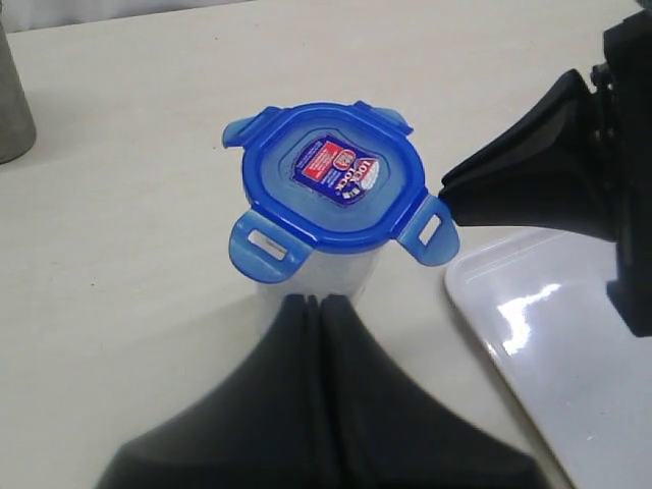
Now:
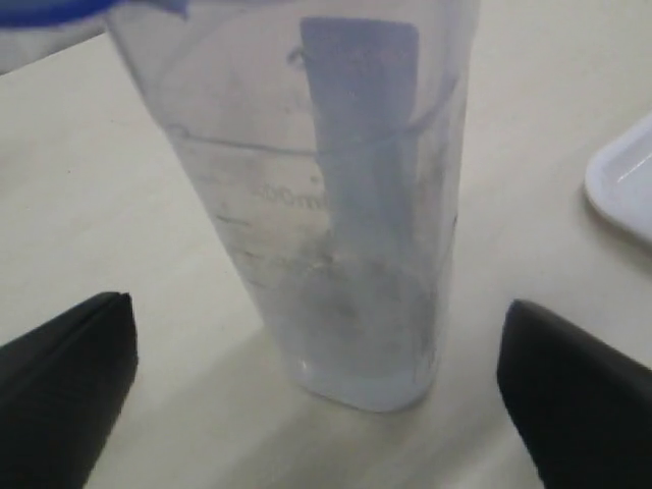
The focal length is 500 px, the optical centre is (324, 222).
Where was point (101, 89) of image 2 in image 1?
[163, 76]
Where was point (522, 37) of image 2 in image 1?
[458, 152]
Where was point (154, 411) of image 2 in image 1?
[179, 331]
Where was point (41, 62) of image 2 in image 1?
[114, 25]
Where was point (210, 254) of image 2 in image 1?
[224, 245]
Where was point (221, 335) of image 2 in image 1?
[223, 299]
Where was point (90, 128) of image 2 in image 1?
[152, 112]
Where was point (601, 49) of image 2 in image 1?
hidden
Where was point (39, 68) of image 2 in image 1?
[112, 31]
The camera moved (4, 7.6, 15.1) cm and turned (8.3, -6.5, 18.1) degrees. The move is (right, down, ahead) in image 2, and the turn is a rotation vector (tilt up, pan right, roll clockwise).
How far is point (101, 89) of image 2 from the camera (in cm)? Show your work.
Same point in image 1: (163, 76)
Lens distortion: small
With the camera's turn undone = (163, 76) rotated by (-8.3, 6.5, -18.1) degrees = (202, 199)
Parallax in y = 199 − 89 = 110 px
Pixels from centre = 199 − 222 = -23 px
Depth = (focal length × move down − pixels from centre × move ahead) / parallax = (500 × 7.6 − (-23) × 15.1) / 110 = (3800 − (-347.3)) / 110 = 4147.3 / 110 = 37.7 cm
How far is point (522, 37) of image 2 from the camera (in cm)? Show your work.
Same point in image 1: (458, 152)
Lens distortion: small
With the camera's turn undone = (458, 152) rotated by (-8.3, 6.5, -18.1) degrees = (499, 175)
Parallax in y = 175 − 37 = 138 px
Pixels from centre = 175 − 222 = -47 px
Depth = (focal length × move down − pixels from centre × move ahead) / parallax = (500 × 7.6 − (-47) × 15.1) / 138 = (3800 − (-709.7)) / 138 = 4509.7 / 138 = 32.7 cm
